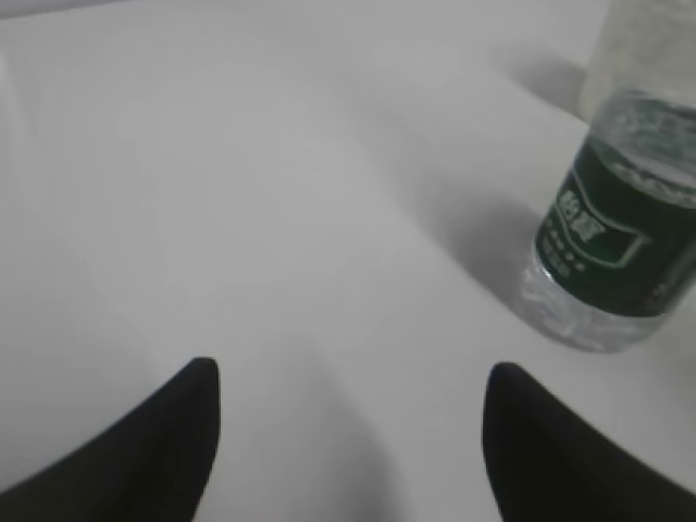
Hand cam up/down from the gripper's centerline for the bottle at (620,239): up
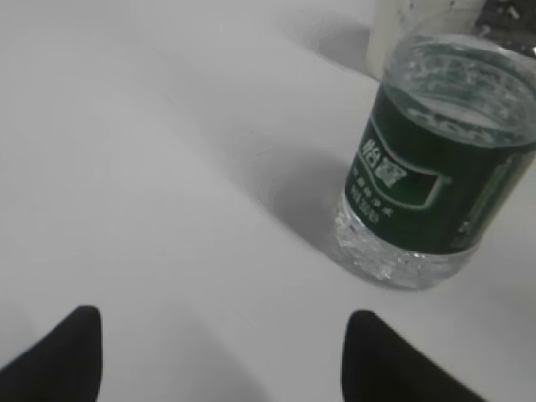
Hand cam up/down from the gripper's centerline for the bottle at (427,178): up
